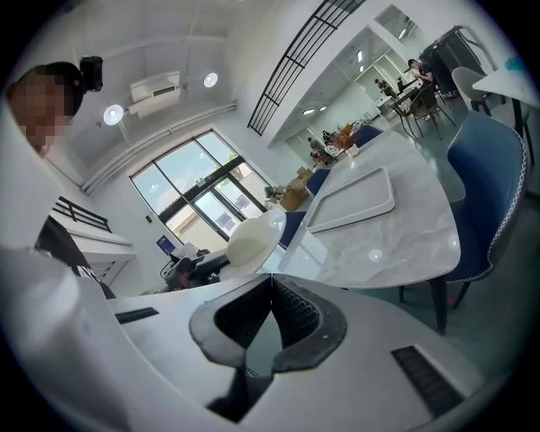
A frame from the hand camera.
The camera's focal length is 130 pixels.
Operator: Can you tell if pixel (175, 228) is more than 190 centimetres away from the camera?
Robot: Yep.
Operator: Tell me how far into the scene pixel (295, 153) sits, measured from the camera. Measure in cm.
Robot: 530.2 centimetres.
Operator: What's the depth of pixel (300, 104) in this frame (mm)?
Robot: 3384 millimetres.
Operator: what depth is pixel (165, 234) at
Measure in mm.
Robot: 2643 millimetres.
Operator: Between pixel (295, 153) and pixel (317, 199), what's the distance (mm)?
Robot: 5173 millimetres.
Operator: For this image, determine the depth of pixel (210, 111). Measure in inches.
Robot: 141.6 inches.
